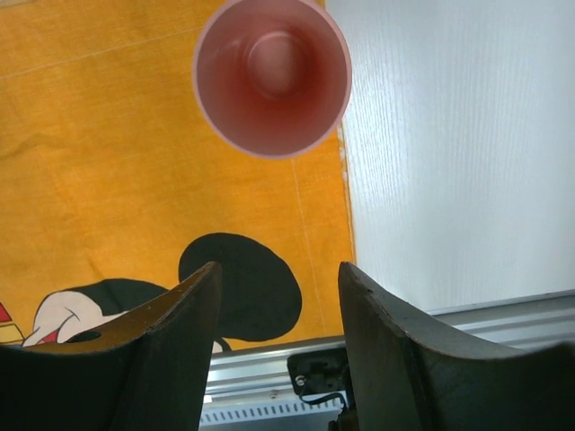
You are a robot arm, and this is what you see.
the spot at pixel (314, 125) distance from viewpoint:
23 centimeters
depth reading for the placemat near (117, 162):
34 centimeters
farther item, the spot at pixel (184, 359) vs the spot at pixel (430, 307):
The spot at pixel (430, 307)
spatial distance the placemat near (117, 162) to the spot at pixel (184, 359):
30 centimeters
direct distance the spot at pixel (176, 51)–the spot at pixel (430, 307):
39 centimeters
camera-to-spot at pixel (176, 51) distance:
30 centimeters
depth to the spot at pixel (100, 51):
30 centimeters
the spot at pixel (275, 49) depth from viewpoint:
30 centimeters
